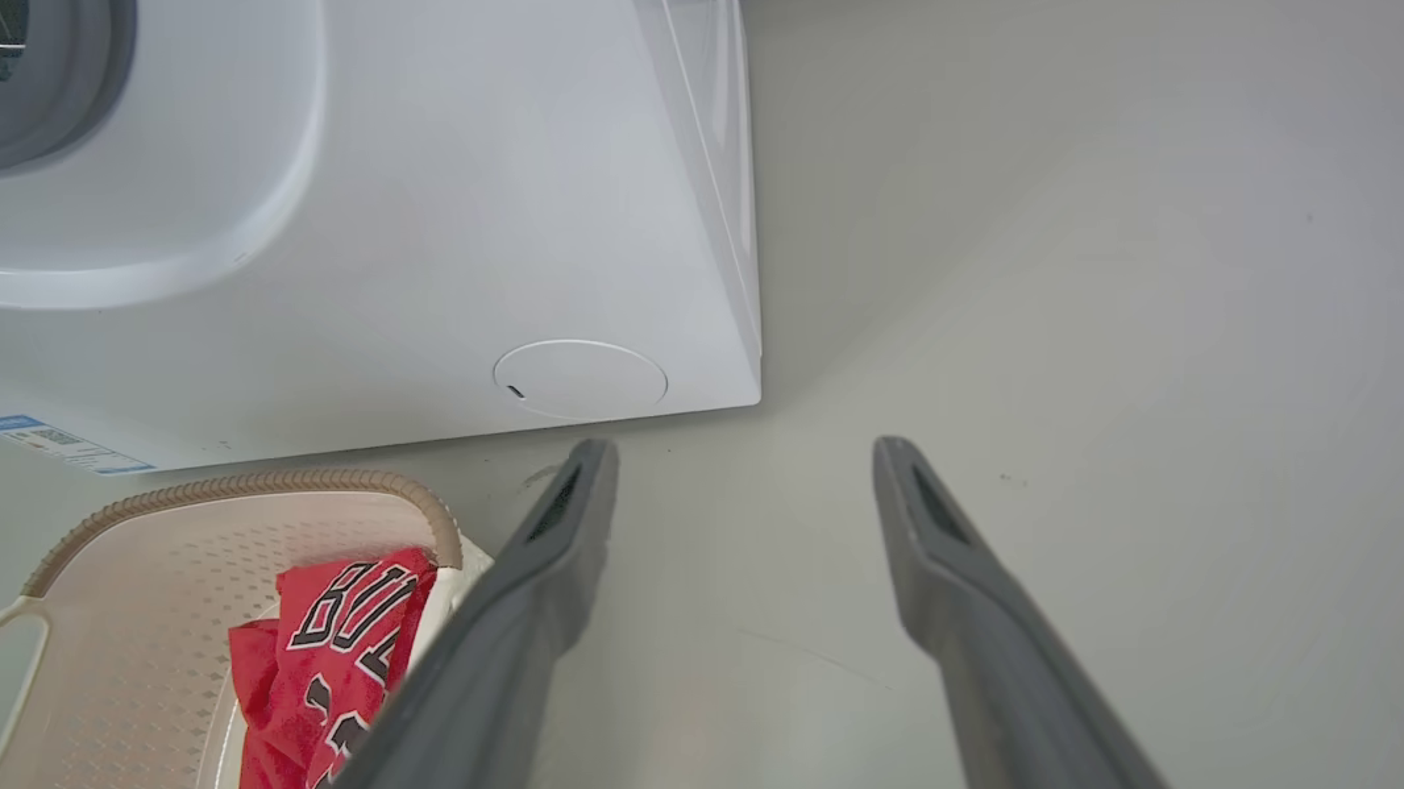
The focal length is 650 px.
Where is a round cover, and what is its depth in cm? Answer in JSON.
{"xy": [581, 378], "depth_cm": 43.2}
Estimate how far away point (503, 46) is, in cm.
22.5
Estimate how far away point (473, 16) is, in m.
0.22
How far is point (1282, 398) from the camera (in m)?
0.42
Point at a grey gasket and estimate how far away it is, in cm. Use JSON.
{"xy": [94, 73], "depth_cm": 24.4}
